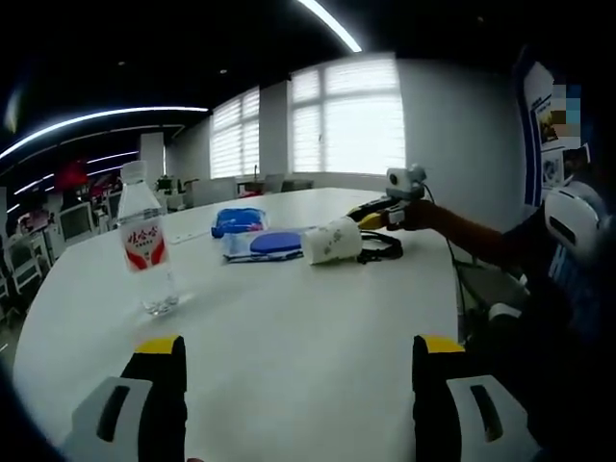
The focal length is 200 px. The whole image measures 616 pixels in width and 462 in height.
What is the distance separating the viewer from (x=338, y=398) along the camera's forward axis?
0.372ft

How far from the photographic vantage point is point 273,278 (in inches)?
11.37

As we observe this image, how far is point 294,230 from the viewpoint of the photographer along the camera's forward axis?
0.46 meters

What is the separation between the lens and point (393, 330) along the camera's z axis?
0.18 meters

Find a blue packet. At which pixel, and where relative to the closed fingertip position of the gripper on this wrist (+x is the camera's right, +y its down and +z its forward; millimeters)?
[238, 221], offset (-160, -105, 361)

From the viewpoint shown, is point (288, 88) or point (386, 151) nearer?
point (386, 151)

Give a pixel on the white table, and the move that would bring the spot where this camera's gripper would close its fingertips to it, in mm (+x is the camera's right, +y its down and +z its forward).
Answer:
(318, 327), offset (17, 33, 67)

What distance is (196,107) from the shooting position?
10.611ft

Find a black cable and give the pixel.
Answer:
[383,250]

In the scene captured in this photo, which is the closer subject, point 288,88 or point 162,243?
point 162,243

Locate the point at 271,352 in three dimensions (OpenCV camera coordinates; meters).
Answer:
(-0.028, 0.095, 0.159)

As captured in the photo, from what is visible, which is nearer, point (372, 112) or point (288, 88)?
point (372, 112)

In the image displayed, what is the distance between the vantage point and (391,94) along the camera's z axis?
1.76 m

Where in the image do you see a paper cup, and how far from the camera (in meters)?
[332,241], 0.307 meters

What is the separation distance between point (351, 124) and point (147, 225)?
2.65 meters

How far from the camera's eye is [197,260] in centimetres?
35.2

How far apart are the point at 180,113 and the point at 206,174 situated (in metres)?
2.00

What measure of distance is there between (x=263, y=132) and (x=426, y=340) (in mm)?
3590

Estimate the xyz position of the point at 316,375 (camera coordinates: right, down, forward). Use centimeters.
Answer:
(1.0, 10.3, 13.6)

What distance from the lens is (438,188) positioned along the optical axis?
1807 mm

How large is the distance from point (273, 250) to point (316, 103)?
9.368 feet

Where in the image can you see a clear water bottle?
(144, 245)
